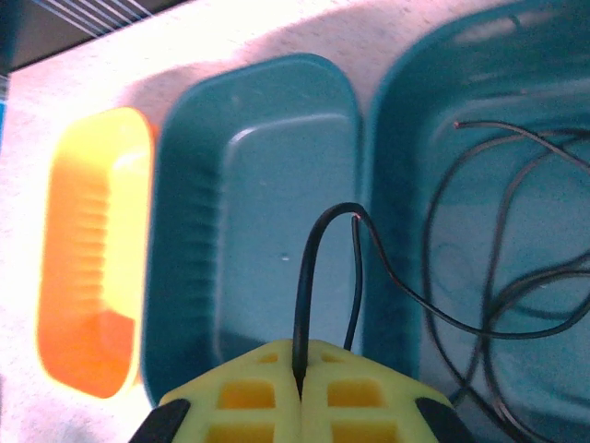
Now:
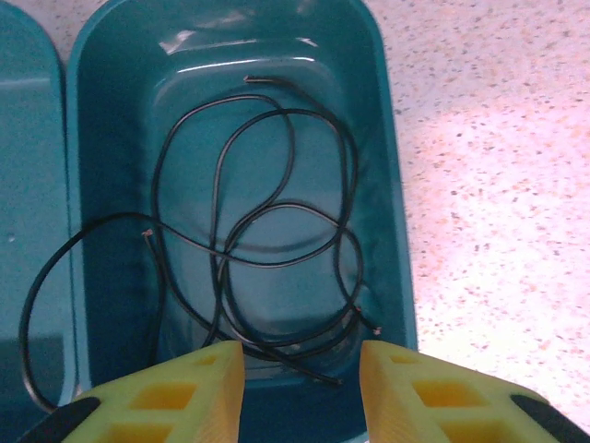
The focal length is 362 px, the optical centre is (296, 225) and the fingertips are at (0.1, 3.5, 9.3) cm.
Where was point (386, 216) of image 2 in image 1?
out of view
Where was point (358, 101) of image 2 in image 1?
out of view
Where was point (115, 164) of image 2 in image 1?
[389, 204]
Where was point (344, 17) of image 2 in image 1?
out of view
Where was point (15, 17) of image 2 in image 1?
[326, 67]
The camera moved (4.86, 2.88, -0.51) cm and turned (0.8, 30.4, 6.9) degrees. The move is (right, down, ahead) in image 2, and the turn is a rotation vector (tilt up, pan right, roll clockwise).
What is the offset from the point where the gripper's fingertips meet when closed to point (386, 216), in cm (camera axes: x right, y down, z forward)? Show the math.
Same point in image 1: out of view, so can't triangulate
Estimated depth ≈ 18.7 cm
Right of the camera = (x − centre x) × depth / focal length = (386 − 296) × 18.7 / 362 = 4.6 cm
Down from the camera = (y − centre y) × depth / focal length = (216 − 225) × 18.7 / 362 = -0.5 cm
From the fingertips = (right, down, depth) − fingertips = (4.6, -0.5, 18.7) − (0.1, 3.5, 9.3) = (4.5, -4.0, 9.4) cm
Between the fingers? no
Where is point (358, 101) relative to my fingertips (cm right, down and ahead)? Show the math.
Same point in image 1: out of view, so can't triangulate
Estimated depth ≈ 22.0 cm
Right of the camera = (x − centre x) × depth / focal length = (358 − 296) × 22.0 / 362 = 3.8 cm
Down from the camera = (y − centre y) × depth / focal length = (101 − 225) × 22.0 / 362 = -7.5 cm
From the fingertips = (right, down, depth) − fingertips = (3.8, -7.5, 22.0) − (0.1, 3.5, 9.3) = (3.7, -11.0, 12.7) cm
Between the fingers? no
